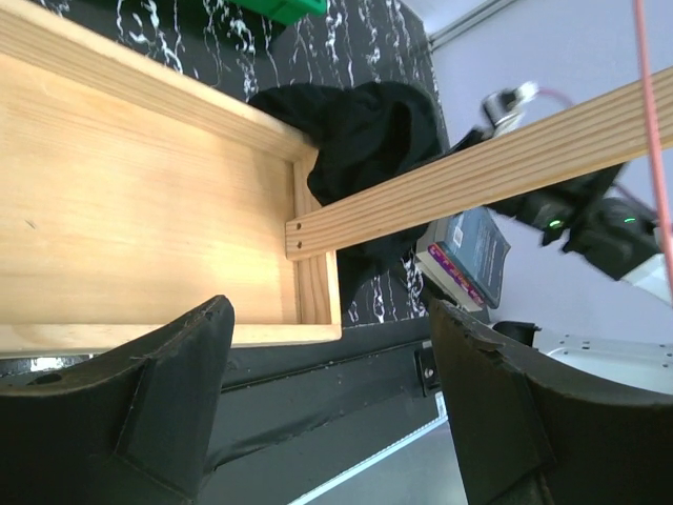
Prompt: Please tell me the depth of pixel (379, 73) as seen from the camera.
A: 3235 mm
B: 1567 mm
C: 6679 mm
D: 759 mm
Response: D

Prompt: Please verify whether the lens is less than 690 mm from pixel (454, 46).
A: No
B: Yes
Response: A

Prompt: Between pixel (480, 435) and pixel (463, 35), how far is it?
A: 1664 mm
B: 1138 mm
Response: B

Prompt: From the camera, how far is pixel (201, 132)?
A: 420 mm
B: 812 mm
C: 218 mm
Response: A

Prompt: distance from camera to pixel (109, 386)?
A: 72 mm
B: 216 mm
C: 104 mm
D: 150 mm
Response: A

